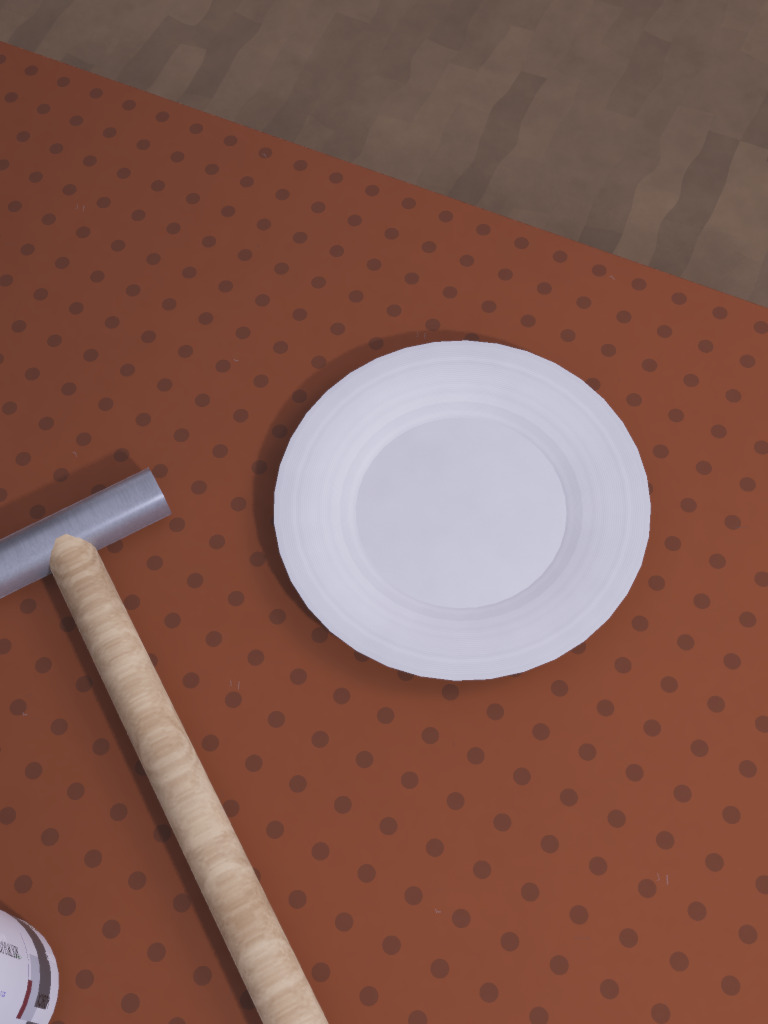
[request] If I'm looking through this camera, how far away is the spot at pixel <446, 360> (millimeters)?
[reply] 701 mm or so.
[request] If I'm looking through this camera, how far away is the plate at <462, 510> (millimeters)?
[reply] 673 mm or so.
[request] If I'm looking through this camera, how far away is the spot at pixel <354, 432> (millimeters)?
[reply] 688 mm or so.
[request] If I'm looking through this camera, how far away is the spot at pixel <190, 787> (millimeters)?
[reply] 596 mm or so.
